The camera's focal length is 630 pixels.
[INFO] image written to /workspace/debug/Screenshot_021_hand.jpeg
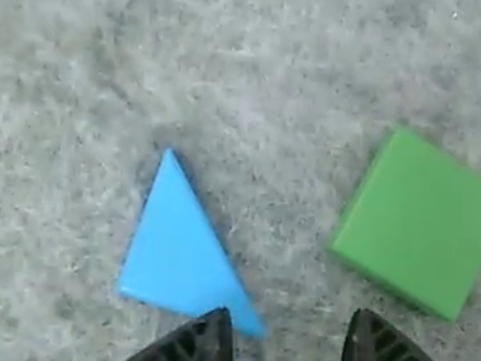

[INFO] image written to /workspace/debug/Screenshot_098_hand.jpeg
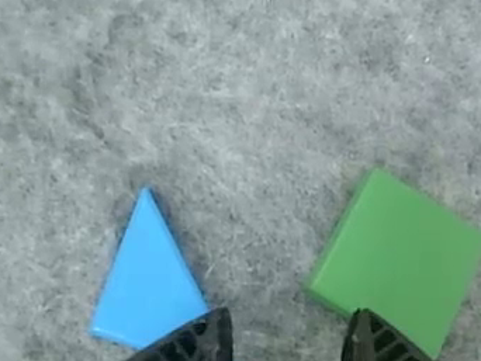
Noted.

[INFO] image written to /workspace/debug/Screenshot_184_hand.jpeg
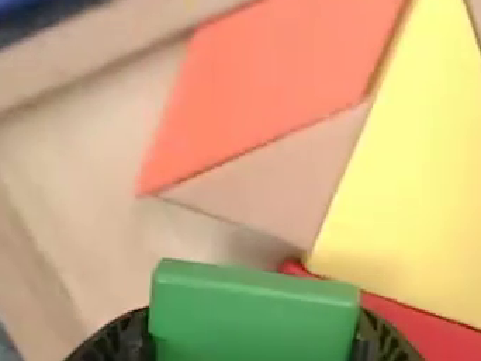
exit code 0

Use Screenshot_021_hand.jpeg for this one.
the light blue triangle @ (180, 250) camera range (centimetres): 14
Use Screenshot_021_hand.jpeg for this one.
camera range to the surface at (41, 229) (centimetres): 15
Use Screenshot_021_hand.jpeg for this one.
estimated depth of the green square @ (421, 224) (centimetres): 15
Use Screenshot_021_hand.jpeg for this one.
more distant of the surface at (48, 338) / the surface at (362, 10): surface at (362, 10)
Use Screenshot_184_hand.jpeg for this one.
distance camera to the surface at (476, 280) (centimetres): 15
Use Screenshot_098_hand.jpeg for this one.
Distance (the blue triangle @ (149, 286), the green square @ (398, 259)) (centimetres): 6
